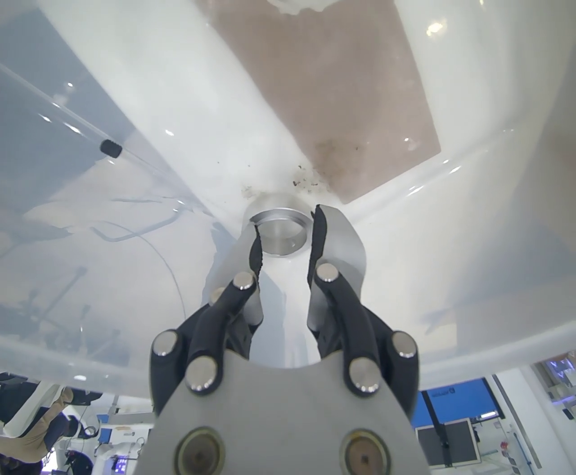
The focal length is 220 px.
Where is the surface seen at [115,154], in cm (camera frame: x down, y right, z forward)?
(-4.0, -9.1, 11.0)

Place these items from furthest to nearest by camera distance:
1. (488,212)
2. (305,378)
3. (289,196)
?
(488,212) > (289,196) > (305,378)

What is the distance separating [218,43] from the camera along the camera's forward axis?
0.08 meters

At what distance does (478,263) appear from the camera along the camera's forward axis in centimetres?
20.7

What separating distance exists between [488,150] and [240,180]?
146 mm

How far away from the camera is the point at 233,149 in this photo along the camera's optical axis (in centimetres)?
11.3

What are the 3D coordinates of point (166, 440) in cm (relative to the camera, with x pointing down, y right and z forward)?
(4.8, -2.7, 4.5)

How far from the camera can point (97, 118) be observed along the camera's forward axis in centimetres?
9.7

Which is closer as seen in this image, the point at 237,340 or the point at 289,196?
the point at 237,340

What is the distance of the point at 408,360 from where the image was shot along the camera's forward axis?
64 millimetres

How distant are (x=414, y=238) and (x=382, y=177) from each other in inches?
2.92

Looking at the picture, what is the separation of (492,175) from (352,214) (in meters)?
0.09

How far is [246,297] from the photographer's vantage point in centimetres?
8.2

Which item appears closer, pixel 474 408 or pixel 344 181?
pixel 344 181

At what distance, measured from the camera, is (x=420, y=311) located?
11.11 inches

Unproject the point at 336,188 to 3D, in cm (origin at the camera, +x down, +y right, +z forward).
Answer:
(-2.5, 3.1, 13.4)

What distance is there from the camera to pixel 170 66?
0.279ft

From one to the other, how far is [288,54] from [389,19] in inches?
1.61

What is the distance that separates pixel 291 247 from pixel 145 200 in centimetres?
9.8

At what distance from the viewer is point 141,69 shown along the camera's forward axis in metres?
0.09

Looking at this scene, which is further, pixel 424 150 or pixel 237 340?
pixel 424 150

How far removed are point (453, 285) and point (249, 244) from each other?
0.25 meters

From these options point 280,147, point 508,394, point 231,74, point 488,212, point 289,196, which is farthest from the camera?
point 508,394
